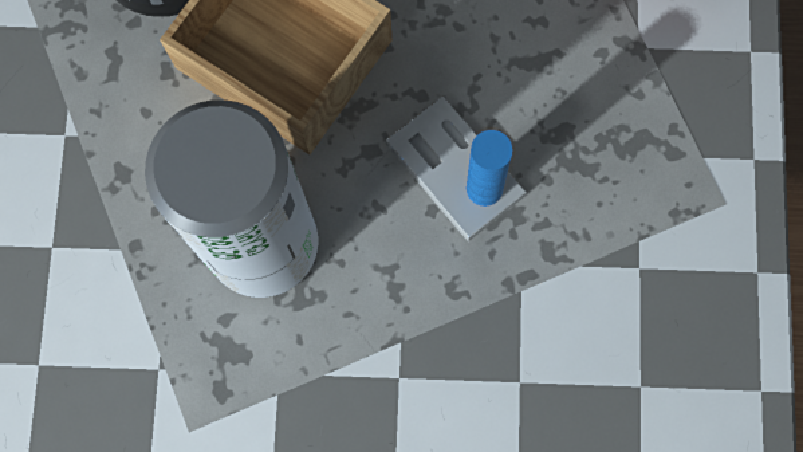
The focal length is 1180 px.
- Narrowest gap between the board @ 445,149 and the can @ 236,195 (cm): 5.0
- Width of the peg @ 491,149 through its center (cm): 1.8
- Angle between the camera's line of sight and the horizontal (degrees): 76
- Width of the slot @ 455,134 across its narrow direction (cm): 0.5
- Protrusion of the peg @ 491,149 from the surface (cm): 6.1
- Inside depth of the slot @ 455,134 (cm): 0.3
